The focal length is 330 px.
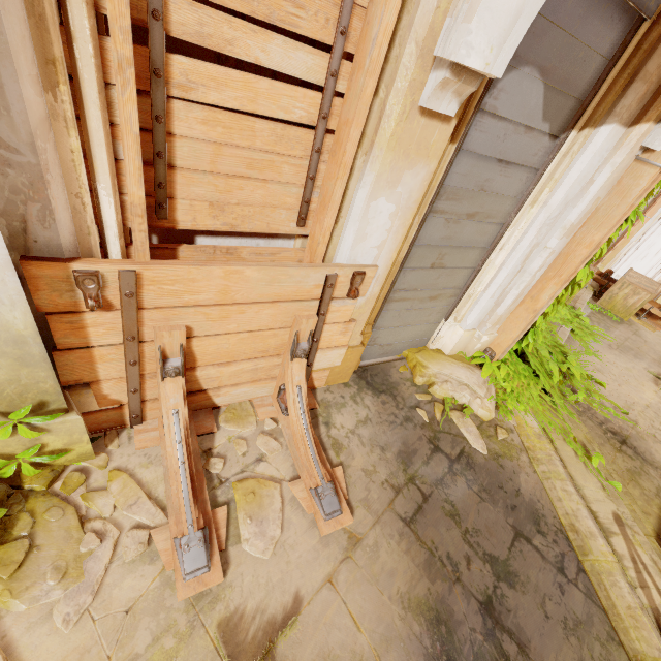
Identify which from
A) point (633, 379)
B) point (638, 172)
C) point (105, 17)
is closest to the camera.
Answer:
point (105, 17)

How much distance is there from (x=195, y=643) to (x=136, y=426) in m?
1.59

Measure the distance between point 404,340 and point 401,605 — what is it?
2681 mm

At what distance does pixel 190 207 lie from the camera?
2041mm

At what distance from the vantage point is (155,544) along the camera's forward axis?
2.28 metres

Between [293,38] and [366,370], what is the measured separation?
320cm

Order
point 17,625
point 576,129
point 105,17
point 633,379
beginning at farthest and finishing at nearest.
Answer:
1. point 633,379
2. point 576,129
3. point 17,625
4. point 105,17

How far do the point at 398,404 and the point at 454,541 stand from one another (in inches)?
56.0

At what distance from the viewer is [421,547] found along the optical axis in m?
2.75

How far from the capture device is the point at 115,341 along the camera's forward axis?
86.0 inches

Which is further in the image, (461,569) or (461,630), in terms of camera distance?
(461,569)

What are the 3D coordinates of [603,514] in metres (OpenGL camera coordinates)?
(2.86, -1.93, -3.46)

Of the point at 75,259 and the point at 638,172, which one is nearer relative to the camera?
the point at 75,259

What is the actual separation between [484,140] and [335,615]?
368cm

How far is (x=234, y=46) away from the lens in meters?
1.62

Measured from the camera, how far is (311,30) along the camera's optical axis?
1.70m

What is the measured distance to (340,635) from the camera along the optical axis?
2.19 meters

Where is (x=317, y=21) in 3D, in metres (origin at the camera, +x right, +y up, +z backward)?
(-0.07, 1.58, -1.68)

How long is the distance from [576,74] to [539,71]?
1.42 ft

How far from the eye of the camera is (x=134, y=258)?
211 centimetres

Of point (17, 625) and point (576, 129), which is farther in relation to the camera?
point (576, 129)

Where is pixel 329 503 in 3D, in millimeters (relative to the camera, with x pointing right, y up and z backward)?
(-4, -1411, -2695)

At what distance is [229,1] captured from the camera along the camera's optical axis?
150cm
